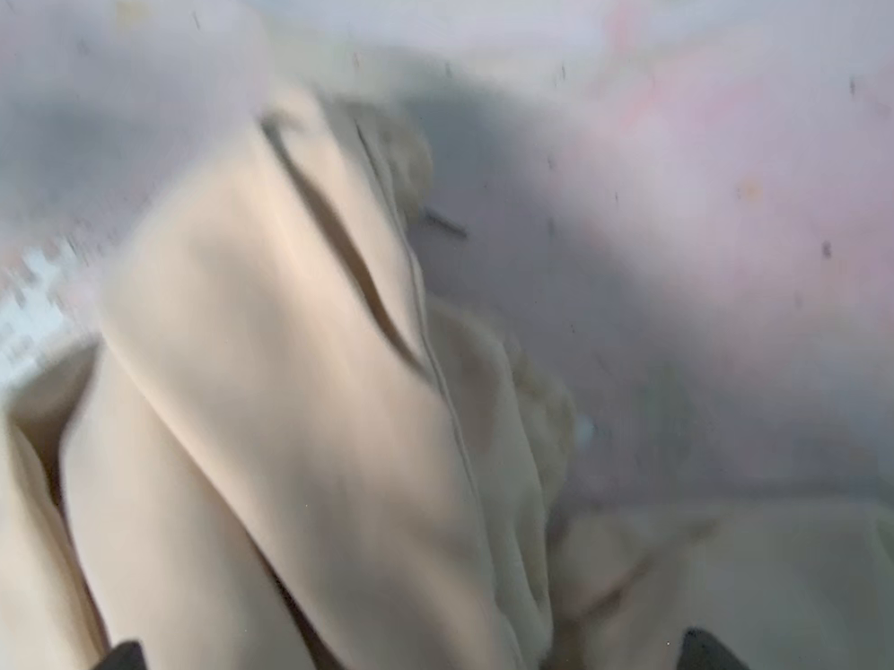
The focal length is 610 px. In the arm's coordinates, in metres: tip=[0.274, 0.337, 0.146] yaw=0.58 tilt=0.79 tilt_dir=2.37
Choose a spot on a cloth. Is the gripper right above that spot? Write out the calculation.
Cloth: at (260, 488)
Where the gripper would land: (472, 579)
Gap right in the image ≈ -0.042 m
Gap up in the image ≈ 0.027 m
Image right, in the arm's axes = (cos(yaw), sin(yaw)) = (cos(0.58), sin(0.58)) = (0.836, 0.548)
Image up, in the arm's axes = (-sin(yaw), cos(yaw)) = (-0.548, 0.836)
Move = gap right · image right + gap up · image up = -0.042 · (0.836, 0.548) + 0.027 · (-0.548, 0.836) = (-0.050, 0.000) m
Target = tip + move = (0.274, 0.337) + (-0.050, 0.000) = (0.224, 0.337) m
Length of the move = √((-0.050)² + 0.000²) = 0.050 m
Lined up (within 0.02 m)? 0.050 ≥ 0.02, so no
